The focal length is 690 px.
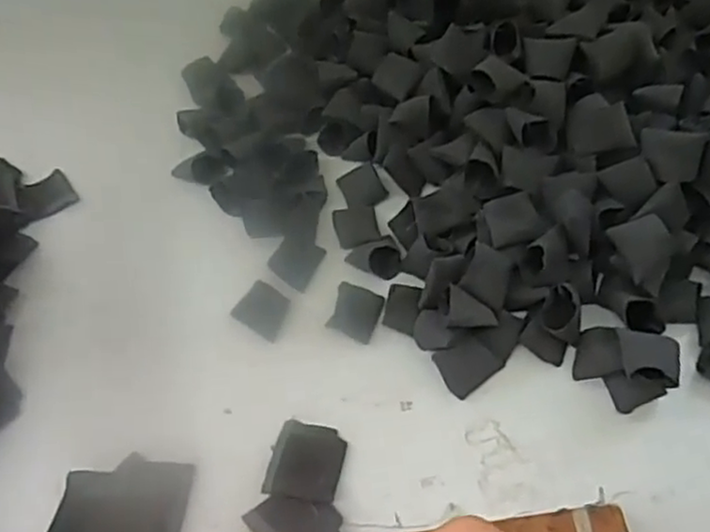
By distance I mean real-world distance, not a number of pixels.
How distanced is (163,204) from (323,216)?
147 millimetres

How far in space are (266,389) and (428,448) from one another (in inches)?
4.87

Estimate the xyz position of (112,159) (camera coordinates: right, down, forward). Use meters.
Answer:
(-0.226, -0.099, 0.652)

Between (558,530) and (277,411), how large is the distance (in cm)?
20.1

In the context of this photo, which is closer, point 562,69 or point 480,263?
point 480,263

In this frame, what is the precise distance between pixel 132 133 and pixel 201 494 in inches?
14.26

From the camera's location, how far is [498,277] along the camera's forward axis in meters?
0.494

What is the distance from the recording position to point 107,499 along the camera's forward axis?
46.0cm

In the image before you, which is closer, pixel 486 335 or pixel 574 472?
pixel 574 472

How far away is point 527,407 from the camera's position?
0.483 m

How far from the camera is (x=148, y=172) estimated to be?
0.642 m

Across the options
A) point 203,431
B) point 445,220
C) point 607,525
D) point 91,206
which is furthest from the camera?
point 91,206

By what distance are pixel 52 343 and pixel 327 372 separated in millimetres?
217

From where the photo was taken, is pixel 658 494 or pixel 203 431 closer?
pixel 658 494

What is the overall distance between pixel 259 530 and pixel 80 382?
0.604ft

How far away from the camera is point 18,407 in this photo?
1.665ft

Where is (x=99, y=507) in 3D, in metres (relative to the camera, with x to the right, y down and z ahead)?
(-0.167, 0.158, 0.458)

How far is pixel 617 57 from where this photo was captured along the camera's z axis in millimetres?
554

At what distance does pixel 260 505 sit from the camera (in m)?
0.449

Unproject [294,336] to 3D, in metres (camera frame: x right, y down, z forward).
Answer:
(-0.046, 0.053, 0.526)

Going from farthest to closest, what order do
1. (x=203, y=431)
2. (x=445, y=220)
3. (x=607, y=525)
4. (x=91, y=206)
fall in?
(x=91, y=206) → (x=445, y=220) → (x=203, y=431) → (x=607, y=525)

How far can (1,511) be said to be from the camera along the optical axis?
468 mm

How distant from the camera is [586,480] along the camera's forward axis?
445mm
